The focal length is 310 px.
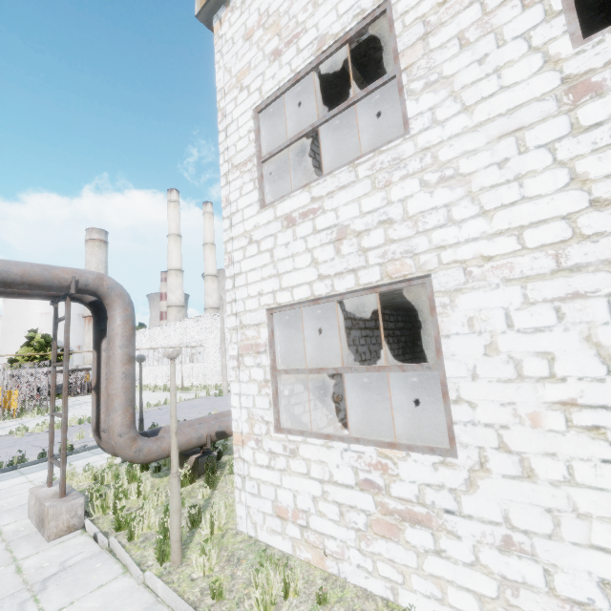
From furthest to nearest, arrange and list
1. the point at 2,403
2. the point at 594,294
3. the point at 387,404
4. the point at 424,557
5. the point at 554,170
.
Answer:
the point at 2,403 → the point at 387,404 → the point at 424,557 → the point at 554,170 → the point at 594,294

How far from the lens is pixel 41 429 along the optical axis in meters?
15.9

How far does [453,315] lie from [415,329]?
1001 cm

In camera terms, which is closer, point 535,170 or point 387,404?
point 535,170

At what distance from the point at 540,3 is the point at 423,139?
1562 millimetres

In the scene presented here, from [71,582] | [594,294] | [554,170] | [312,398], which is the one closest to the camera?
[594,294]

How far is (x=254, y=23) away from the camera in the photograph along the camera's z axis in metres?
6.16

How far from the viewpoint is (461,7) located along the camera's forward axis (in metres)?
3.65

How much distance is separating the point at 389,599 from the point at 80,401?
35.8 meters

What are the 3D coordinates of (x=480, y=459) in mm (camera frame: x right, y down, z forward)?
(1861, 1638, 3246)

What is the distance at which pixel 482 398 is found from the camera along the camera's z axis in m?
3.27

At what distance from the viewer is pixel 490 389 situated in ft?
10.6

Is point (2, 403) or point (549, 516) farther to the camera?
point (2, 403)

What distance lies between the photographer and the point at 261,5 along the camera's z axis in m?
6.06

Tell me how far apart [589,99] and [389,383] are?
9128 mm

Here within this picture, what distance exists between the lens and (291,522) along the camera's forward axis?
15.7ft

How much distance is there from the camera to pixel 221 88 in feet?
22.2

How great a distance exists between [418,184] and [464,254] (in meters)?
1.08

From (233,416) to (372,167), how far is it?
194 inches

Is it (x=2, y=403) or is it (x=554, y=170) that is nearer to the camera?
(x=554, y=170)

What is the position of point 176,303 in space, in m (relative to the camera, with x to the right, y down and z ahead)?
(-21.34, -0.39, 50.41)

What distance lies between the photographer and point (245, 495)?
5.49 m

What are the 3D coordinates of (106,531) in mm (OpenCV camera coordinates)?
(-3851, 4368, 5910)
